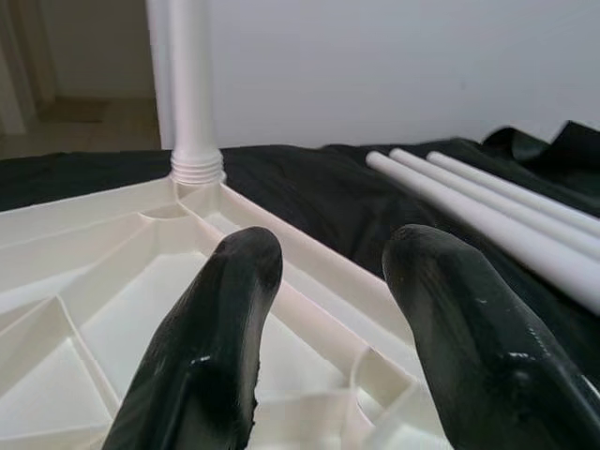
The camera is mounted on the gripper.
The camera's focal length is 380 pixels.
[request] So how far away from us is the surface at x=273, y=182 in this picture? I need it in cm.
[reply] 50.2 centimetres
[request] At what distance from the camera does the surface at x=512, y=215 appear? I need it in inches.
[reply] 16.7 inches
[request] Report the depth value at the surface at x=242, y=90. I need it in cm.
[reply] 55.0 centimetres
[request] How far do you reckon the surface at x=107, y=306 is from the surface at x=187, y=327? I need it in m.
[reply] 0.258 metres
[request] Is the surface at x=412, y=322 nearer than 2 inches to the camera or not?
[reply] no
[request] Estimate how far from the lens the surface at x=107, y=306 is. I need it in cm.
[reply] 28.2 centimetres
